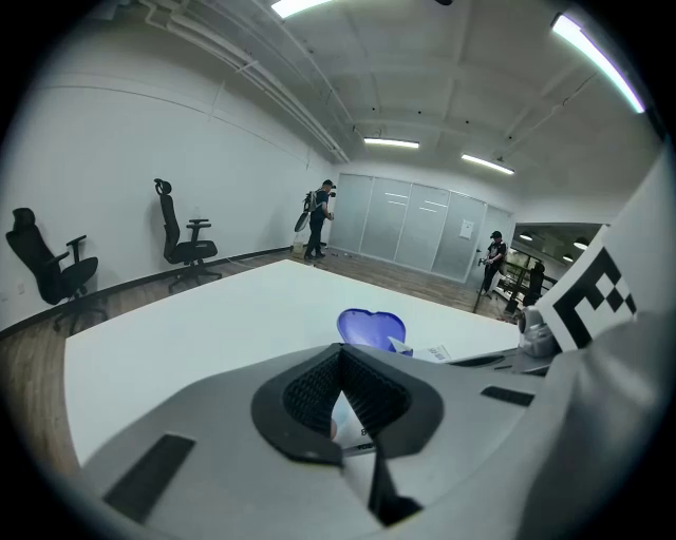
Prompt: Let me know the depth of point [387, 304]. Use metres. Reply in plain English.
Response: Roughly 0.36 meters from the viewpoint.

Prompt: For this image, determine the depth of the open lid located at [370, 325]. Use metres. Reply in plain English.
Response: 0.21 meters from the camera.

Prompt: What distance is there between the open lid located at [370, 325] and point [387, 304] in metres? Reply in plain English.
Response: Around 0.17 meters.

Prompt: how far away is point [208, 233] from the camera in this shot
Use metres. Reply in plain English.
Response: Around 1.83 meters.

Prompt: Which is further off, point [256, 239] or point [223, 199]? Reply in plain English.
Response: Point [256, 239] is the more distant one.

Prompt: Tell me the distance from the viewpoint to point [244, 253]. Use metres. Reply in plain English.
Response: Roughly 2.50 meters.

